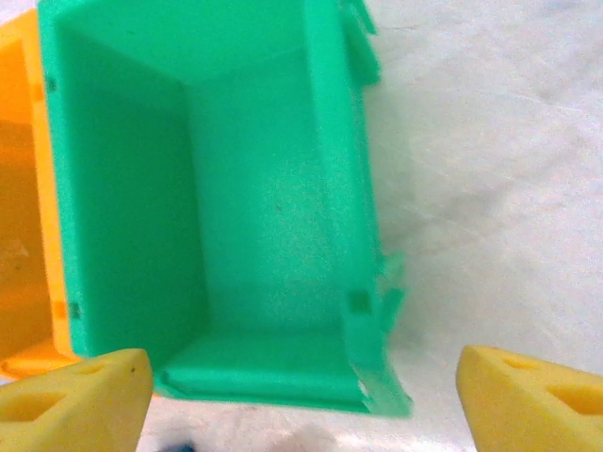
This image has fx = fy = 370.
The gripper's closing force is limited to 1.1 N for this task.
(1) what is distance of the bin at 273,235 to the camera
Measure in mm. Digits only.
Solution: 194
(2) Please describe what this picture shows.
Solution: The picture shows an empty green plastic bin beside an orange one on a pale surface, with yellow gripper fingers visible at the lower edges.
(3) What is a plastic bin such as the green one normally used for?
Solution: It is normally used for storing and sorting small items.
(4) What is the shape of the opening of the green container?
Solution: The opening of the green container is roughly rectangular.
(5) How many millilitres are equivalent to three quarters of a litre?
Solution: Three quarters of a litre is equivalent to 750 millilitres.
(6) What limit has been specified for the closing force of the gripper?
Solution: The limit is 1.1 N.
(7) Say whether point 62,411 sits closer to the lens than point 595,167 does. Return a boolean.
Solution: True
